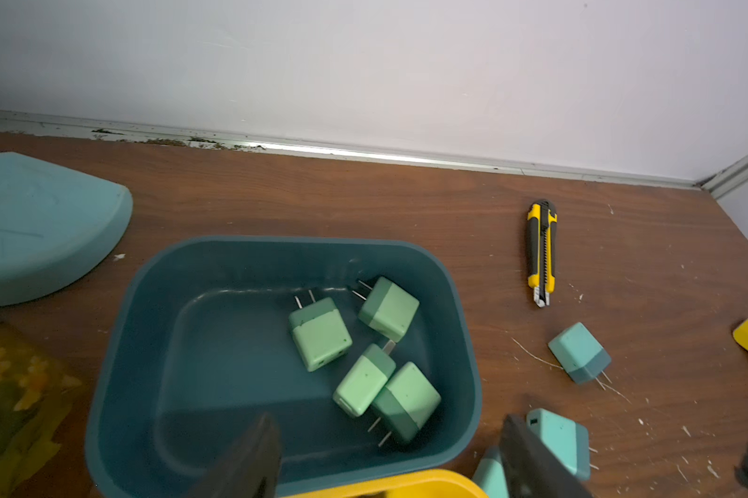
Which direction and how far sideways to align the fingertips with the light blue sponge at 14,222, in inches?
left by 12.0 inches
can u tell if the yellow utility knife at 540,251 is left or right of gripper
right
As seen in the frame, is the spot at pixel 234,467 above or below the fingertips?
below
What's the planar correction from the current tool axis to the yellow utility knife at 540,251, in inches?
right by 7.9 inches, down by 4.2 inches
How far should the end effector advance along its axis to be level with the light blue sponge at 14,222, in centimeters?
17.8 centimeters
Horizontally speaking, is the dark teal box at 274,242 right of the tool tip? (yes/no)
no
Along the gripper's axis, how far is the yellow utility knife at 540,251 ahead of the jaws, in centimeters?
29.2 centimeters
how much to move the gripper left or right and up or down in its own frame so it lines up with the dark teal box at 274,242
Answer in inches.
left by 3.6 inches, down by 1.3 inches
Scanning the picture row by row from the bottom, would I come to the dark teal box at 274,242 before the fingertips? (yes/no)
no
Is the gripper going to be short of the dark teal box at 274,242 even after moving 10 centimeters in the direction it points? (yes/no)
yes
